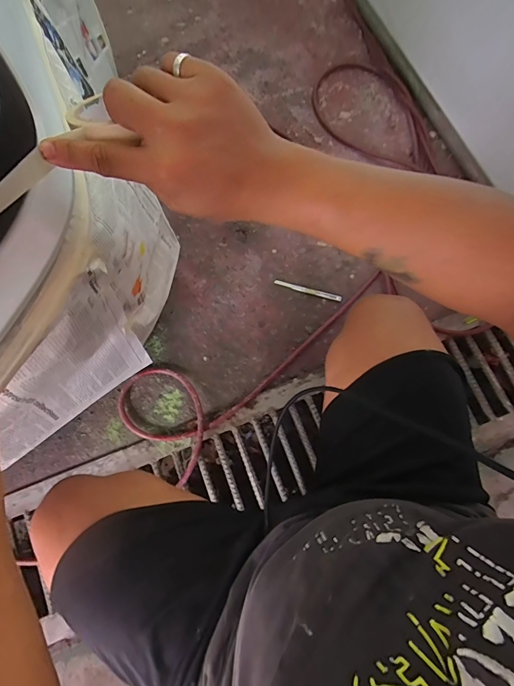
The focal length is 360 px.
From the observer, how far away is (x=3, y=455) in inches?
20.32

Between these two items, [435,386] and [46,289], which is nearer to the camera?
[46,289]

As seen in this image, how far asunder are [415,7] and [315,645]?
4.820ft

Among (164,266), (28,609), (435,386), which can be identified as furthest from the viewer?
(164,266)

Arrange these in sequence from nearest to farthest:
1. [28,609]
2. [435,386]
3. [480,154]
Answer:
1. [28,609]
2. [435,386]
3. [480,154]

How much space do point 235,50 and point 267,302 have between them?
0.899 meters

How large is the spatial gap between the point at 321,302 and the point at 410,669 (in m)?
0.710

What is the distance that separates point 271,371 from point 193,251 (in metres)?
0.365

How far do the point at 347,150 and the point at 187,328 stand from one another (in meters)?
0.656

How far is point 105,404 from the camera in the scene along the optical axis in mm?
809

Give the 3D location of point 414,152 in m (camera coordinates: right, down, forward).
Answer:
(0.427, -0.515, 0.967)

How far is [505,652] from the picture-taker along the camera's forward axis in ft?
0.641

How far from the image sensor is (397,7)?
1.101 m

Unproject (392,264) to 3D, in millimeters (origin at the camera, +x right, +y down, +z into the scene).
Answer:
(109, -63, 289)

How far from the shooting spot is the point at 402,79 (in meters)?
1.053

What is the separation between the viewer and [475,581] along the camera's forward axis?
24.7 centimetres

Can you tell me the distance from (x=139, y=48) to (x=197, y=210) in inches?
47.61

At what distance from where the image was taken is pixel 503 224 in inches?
9.73

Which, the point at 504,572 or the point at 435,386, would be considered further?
the point at 435,386

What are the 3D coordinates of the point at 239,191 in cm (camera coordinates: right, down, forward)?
(-1.3, -11.5, 27.2)

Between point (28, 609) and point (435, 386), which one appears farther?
point (435, 386)

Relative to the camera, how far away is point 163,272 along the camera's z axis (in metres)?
0.628

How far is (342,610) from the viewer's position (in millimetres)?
279
